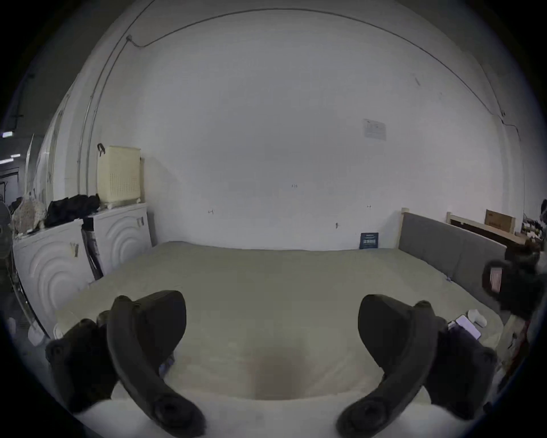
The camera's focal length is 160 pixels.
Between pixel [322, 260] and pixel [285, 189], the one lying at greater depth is pixel [285, 189].
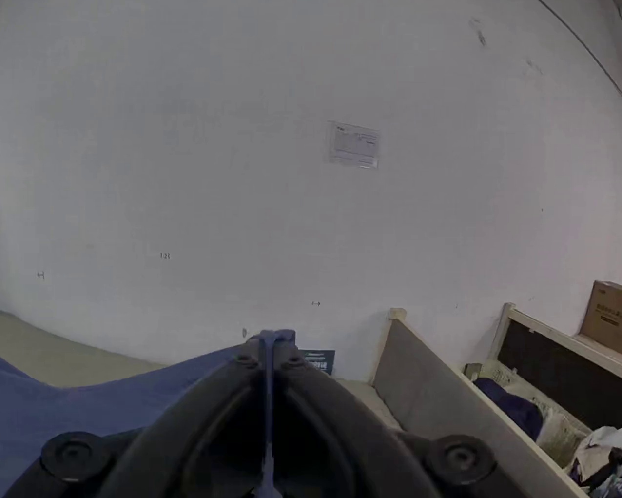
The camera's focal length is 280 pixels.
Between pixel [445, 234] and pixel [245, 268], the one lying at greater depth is pixel [445, 234].
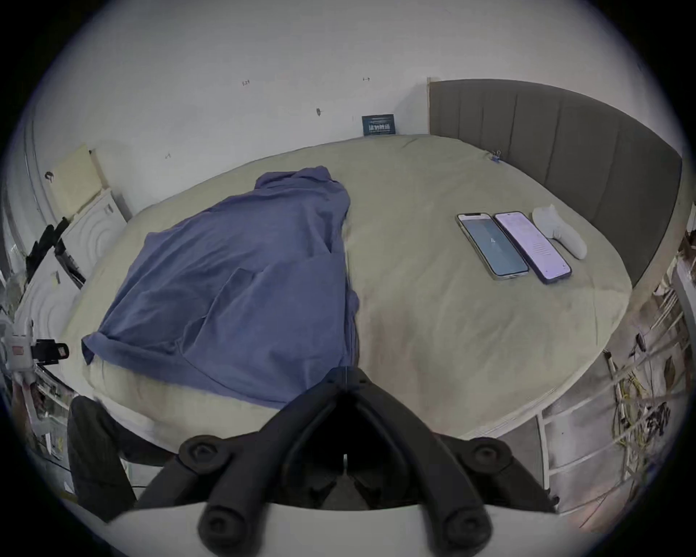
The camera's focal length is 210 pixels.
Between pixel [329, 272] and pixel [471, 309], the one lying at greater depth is pixel [329, 272].
